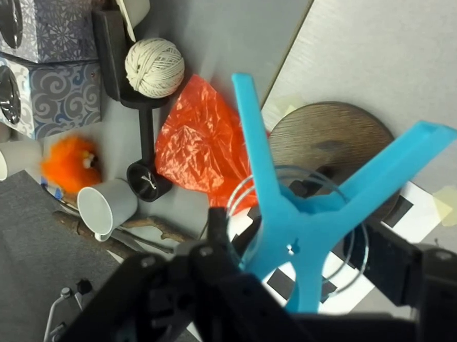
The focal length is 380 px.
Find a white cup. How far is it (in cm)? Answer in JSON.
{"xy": [13, 155], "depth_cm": 80.0}
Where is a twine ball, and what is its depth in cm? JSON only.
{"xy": [154, 60], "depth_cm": 50.0}
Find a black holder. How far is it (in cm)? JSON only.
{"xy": [150, 185], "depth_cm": 62.2}
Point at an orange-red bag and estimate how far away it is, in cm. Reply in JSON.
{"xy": [200, 162], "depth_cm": 55.5}
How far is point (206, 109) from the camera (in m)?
0.521
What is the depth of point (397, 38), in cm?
39.4
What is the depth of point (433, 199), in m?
0.423
